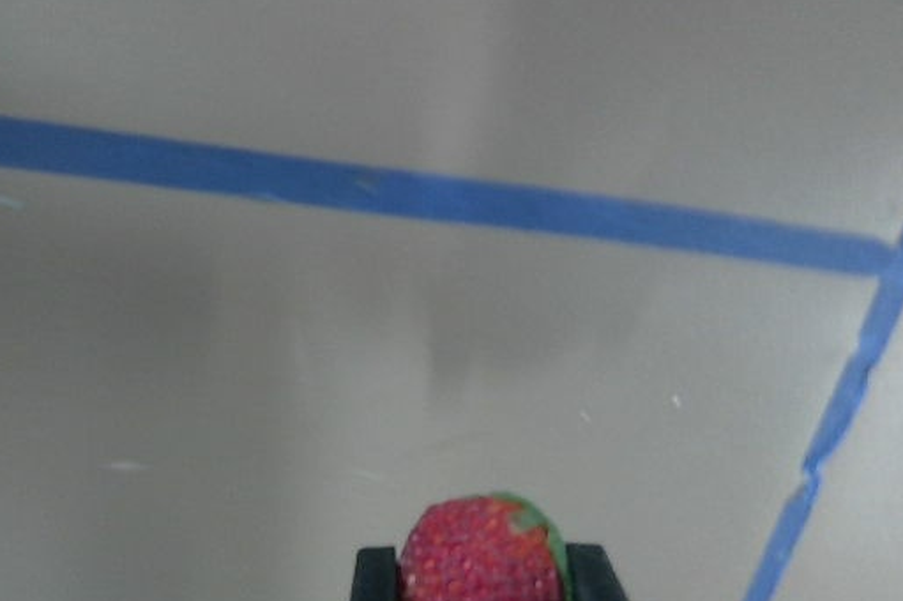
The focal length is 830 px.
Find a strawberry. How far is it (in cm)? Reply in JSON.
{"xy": [485, 577], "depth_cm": 13.4}
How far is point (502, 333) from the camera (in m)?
0.181
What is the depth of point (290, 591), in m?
0.207
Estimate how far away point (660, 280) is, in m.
0.181
